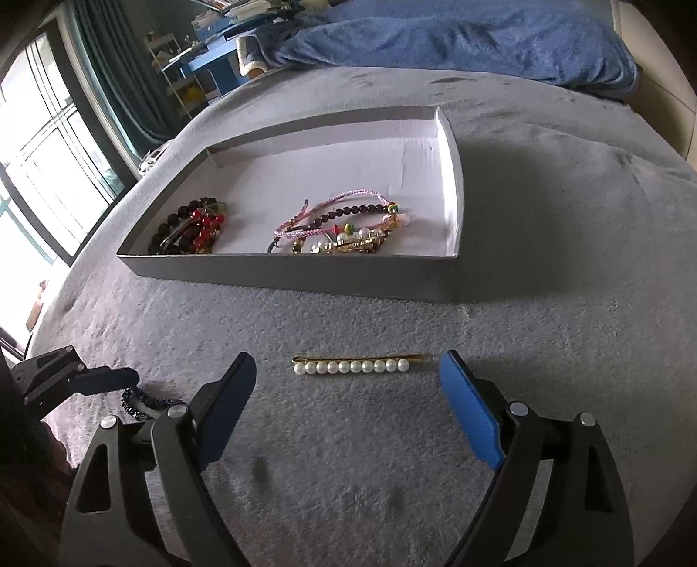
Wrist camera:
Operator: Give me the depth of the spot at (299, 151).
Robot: About 27.1 cm.
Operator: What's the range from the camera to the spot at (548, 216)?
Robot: The spot at (548, 216) sits about 15.0 cm away.
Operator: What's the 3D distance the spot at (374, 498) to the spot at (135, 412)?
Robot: Roughly 16.3 cm.
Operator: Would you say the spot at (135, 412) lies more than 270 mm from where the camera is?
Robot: no
